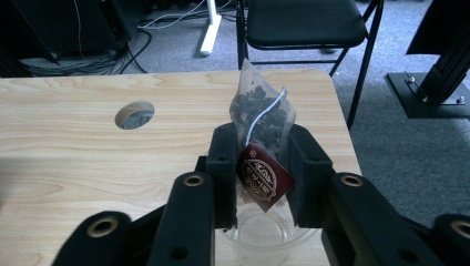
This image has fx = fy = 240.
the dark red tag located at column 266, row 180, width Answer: 2.1 centimetres
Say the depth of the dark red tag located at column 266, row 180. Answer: 8.8 centimetres
